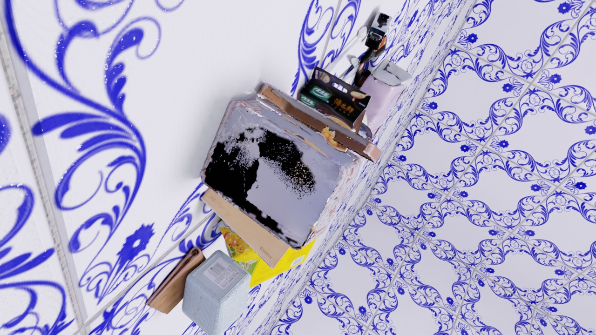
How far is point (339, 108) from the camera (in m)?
0.72
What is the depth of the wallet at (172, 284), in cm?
71.3
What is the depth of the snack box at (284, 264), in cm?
99.1
